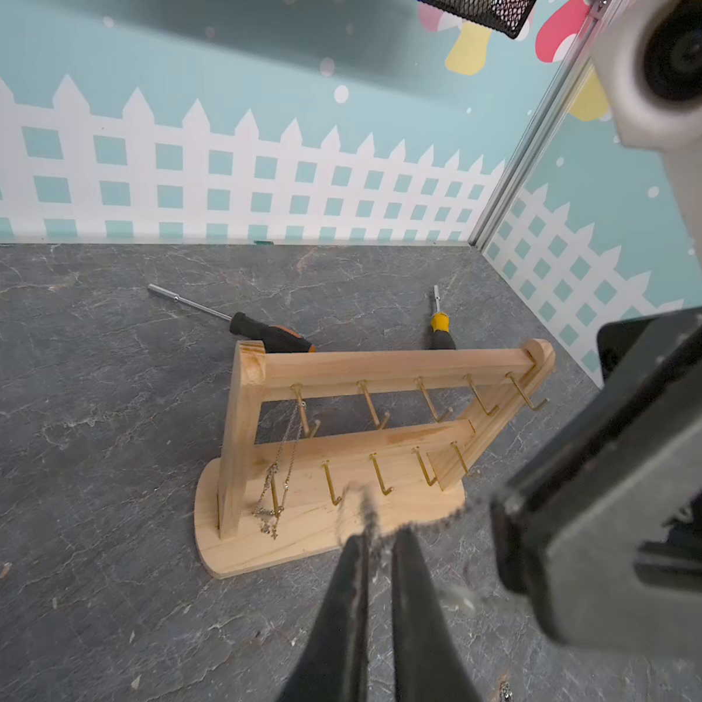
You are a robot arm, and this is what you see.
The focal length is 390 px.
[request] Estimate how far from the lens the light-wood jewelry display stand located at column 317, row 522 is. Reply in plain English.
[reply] I'd say 33.6 centimeters.
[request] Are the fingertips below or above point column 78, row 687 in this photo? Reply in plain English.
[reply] The fingertips appear above point column 78, row 687 in the photo.
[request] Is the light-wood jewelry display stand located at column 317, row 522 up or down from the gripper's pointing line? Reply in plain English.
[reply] Move down.
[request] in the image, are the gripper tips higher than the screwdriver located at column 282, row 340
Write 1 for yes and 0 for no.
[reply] 0.
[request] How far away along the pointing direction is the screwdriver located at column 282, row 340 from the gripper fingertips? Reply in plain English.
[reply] 32.2 centimeters from the fingertips.
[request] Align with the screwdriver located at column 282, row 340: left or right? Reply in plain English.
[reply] Going by the photo, left.
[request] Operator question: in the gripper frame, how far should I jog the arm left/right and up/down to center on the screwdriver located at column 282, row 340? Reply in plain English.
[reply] Go 10.5 centimeters left and 10.6 centimeters down.
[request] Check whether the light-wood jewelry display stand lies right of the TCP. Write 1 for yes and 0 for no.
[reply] 0
